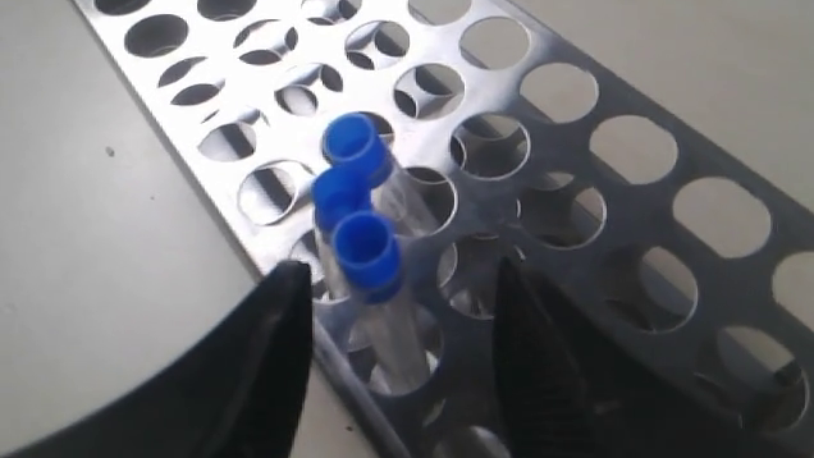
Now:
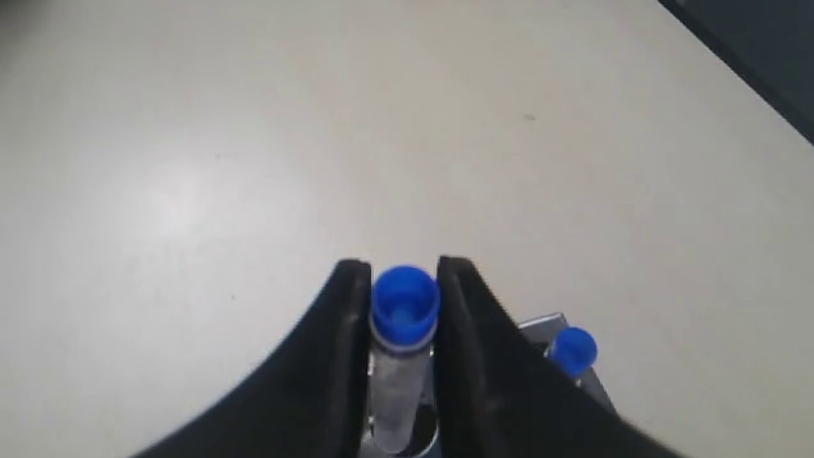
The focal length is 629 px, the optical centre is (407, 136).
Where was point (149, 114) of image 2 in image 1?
out of view
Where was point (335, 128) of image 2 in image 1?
out of view
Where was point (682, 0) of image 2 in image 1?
out of view
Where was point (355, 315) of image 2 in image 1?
on the gripper
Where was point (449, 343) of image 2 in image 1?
on the gripper
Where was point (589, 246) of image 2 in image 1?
out of view
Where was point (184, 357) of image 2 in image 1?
[47, 54]
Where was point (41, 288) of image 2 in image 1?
out of view
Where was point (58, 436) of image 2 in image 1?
out of view
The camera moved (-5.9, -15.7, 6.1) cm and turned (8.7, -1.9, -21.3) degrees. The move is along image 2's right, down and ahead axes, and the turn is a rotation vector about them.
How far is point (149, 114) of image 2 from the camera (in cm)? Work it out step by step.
Same point in image 1: out of view, so can't triangulate
Estimated depth ≈ 39.6 cm
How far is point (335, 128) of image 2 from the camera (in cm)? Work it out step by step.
Same point in image 1: out of view, so can't triangulate
Estimated depth ≈ 40.9 cm
